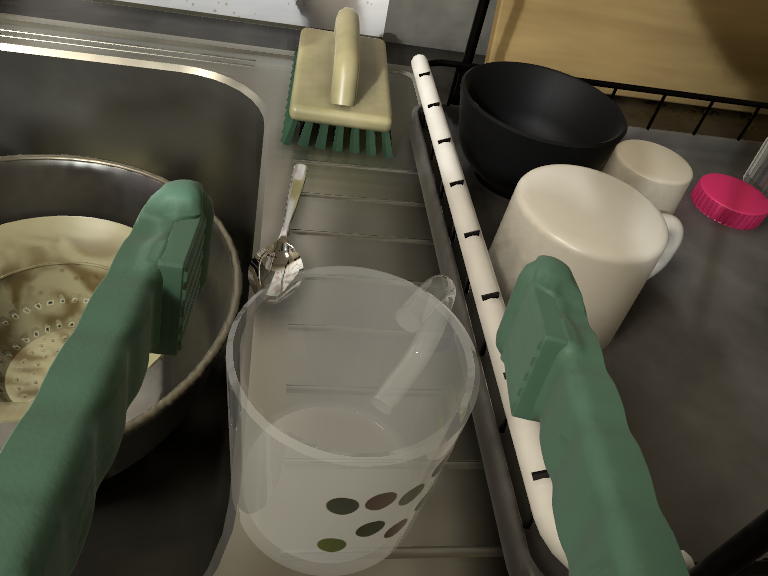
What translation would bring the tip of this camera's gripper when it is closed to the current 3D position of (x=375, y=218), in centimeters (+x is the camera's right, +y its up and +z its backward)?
(0.1, 4.0, -21.1)

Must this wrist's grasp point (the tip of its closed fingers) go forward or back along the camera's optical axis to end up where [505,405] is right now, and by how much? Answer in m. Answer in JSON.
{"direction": "forward", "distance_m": 0.054}

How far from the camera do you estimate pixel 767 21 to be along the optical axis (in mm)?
573

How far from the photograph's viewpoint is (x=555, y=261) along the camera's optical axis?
0.556 feet

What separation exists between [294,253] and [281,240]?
1.0 centimetres

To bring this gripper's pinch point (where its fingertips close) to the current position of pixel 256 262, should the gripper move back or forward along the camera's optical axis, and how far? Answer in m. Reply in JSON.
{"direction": "forward", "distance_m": 0.153}

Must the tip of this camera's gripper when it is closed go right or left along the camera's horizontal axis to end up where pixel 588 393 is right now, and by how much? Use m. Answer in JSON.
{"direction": "right", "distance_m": 0.049}

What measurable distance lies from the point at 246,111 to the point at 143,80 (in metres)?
0.086

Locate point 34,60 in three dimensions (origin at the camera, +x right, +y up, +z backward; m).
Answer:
(-0.267, 0.174, -0.470)

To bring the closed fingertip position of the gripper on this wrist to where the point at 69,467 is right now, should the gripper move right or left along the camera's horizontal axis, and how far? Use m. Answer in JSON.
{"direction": "left", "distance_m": 0.038}

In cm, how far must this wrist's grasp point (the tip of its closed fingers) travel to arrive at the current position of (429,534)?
12.6

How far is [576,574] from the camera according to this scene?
4.24 inches

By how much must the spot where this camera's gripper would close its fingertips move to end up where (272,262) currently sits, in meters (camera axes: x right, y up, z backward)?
(-0.055, 0.010, -0.160)

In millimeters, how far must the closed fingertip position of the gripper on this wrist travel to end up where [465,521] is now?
132

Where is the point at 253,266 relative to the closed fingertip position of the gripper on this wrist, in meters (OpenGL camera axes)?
(-0.063, 0.007, -0.150)

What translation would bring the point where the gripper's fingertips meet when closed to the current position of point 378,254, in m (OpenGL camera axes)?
(0.003, 0.016, -0.187)

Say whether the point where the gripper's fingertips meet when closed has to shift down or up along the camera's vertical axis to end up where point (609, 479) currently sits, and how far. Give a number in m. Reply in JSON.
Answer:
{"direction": "down", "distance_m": 0.038}

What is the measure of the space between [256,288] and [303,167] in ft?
0.403

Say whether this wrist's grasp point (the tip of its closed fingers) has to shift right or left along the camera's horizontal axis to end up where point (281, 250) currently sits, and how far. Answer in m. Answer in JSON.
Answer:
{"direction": "left", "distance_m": 0.051}

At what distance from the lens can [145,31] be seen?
0.522m
